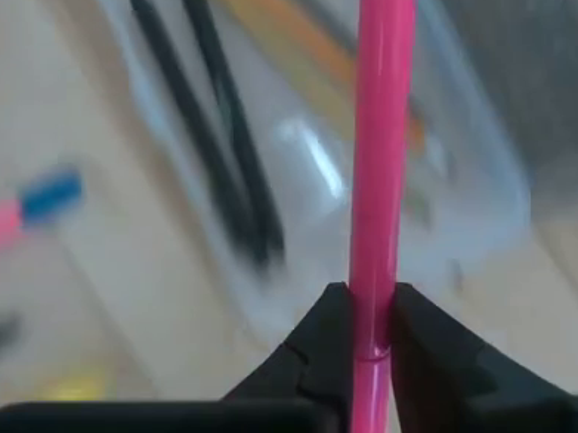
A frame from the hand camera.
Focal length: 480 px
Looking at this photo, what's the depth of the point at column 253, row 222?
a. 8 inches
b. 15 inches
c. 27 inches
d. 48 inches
a.
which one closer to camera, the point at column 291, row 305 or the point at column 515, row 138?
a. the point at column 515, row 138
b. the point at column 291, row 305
b.
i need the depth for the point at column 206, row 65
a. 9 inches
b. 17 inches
a.
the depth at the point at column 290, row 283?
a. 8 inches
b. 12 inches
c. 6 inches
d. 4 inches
a.
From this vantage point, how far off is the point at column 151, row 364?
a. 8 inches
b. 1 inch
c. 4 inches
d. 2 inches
a.
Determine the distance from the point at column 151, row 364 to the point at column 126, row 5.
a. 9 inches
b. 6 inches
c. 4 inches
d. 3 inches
b.
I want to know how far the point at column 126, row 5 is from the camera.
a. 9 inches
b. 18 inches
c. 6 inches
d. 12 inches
a.
